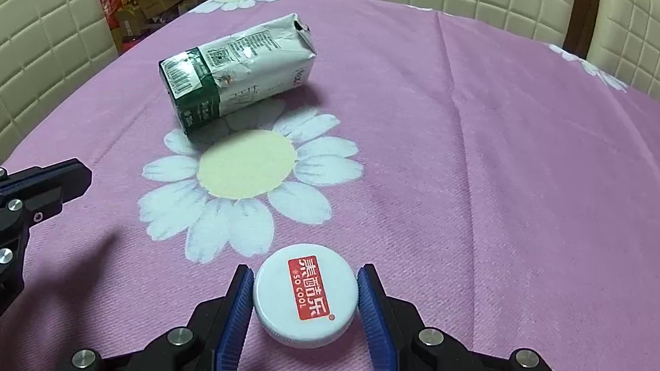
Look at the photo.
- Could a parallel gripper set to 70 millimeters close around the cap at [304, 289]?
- yes
